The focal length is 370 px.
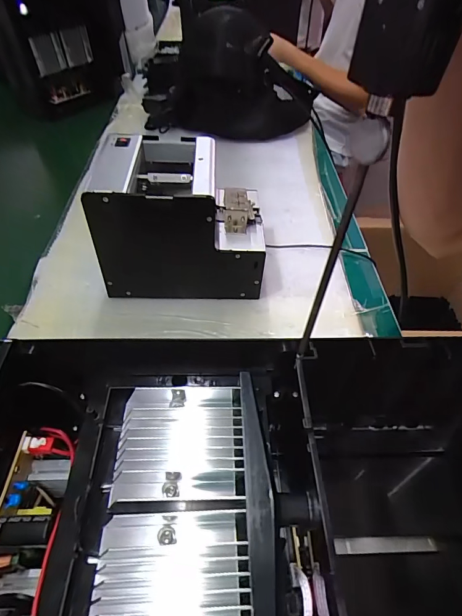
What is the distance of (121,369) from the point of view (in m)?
0.257

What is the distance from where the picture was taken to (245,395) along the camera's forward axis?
0.224 m

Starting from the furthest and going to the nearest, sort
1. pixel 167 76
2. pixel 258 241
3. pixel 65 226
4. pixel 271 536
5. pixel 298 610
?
pixel 167 76
pixel 65 226
pixel 258 241
pixel 298 610
pixel 271 536

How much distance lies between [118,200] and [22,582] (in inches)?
11.34

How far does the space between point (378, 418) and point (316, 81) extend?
3.308 ft

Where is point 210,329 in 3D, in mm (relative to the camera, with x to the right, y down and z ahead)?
(-23, 24, 416)

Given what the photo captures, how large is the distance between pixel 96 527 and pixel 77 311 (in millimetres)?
279

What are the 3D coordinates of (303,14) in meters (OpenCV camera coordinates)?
(0.314, -1.272, 1.608)

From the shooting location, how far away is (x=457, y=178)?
0.776 ft

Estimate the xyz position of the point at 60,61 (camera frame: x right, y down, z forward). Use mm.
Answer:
(-389, -564, 849)

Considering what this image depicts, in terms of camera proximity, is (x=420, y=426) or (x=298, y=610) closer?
(x=298, y=610)

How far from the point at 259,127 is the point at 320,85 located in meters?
0.447

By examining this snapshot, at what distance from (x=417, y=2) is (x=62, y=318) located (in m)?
0.413

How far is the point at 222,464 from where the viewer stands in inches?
8.96

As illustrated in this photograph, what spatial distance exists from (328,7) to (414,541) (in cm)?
169.3

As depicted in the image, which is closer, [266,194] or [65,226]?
[65,226]

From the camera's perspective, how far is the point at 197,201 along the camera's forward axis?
1.141ft

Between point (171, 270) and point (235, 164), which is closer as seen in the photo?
point (171, 270)

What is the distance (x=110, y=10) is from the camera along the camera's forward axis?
1052mm

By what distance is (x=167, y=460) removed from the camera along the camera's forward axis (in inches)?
9.01

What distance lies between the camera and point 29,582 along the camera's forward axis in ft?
0.647

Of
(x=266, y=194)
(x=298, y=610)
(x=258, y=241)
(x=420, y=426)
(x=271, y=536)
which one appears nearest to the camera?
(x=271, y=536)

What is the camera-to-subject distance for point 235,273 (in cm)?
41.9
